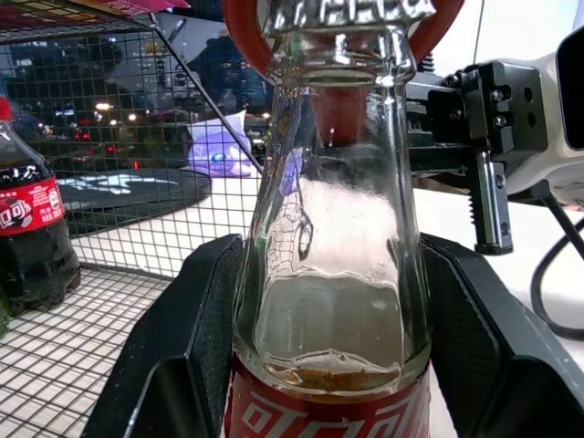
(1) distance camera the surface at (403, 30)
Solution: 73 mm
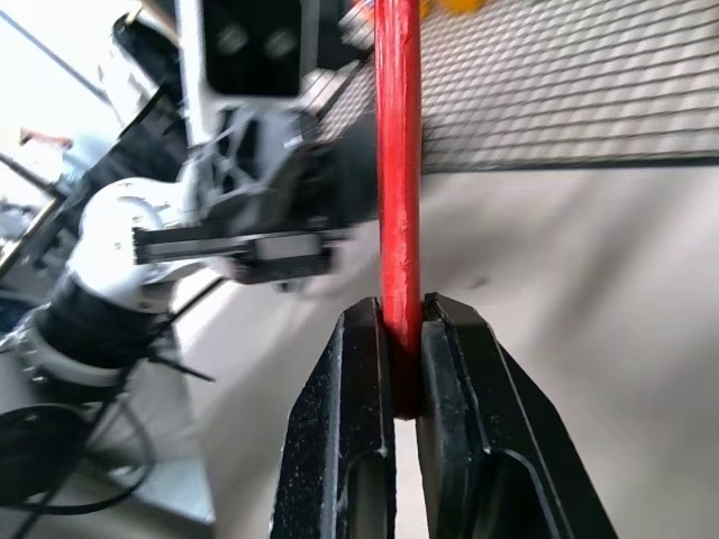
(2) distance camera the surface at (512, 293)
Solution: 192 mm
